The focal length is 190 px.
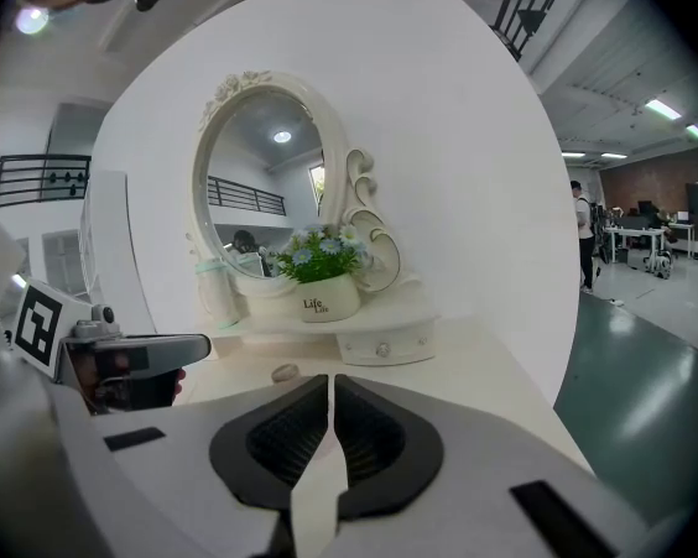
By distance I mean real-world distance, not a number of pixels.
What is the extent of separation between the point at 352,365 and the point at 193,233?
624 millimetres

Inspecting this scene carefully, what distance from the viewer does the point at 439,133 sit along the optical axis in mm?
328

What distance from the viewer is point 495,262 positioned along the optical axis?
0.357 meters

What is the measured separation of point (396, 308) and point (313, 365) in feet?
0.664

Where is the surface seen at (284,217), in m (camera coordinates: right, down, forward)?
(-0.163, -0.159, 0.449)

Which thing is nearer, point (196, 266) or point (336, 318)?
point (336, 318)

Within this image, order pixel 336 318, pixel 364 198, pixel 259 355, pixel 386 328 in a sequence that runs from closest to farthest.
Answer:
pixel 386 328 < pixel 336 318 < pixel 364 198 < pixel 259 355

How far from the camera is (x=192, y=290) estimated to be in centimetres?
56.2

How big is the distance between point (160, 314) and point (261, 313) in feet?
2.686

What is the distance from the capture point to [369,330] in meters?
0.285

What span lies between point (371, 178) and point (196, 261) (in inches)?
23.89

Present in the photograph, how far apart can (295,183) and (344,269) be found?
0.264 m

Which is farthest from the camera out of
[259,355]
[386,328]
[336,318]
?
[259,355]

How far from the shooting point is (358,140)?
36.3 centimetres

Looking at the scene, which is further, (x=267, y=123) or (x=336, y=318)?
(x=267, y=123)

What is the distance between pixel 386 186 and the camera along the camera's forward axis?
37.4 centimetres

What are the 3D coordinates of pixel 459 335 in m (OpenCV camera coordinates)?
(0.226, 0.113, 0.344)

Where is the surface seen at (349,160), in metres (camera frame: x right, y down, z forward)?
(0.004, -0.247, 0.355)

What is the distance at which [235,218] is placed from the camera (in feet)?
1.617

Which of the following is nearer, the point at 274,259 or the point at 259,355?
the point at 274,259

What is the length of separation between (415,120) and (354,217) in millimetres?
258

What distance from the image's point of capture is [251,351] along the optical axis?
18.17 inches

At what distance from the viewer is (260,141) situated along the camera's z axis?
0.428 meters
